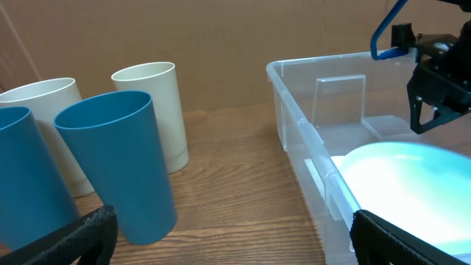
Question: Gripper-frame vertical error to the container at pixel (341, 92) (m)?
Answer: down: 0.055 m

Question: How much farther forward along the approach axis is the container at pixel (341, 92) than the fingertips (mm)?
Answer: 362 mm

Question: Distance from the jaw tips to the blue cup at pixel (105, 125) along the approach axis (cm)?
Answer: 11.1 cm

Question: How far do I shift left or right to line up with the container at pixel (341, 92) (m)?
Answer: right: 0.194 m

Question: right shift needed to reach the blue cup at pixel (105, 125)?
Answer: no

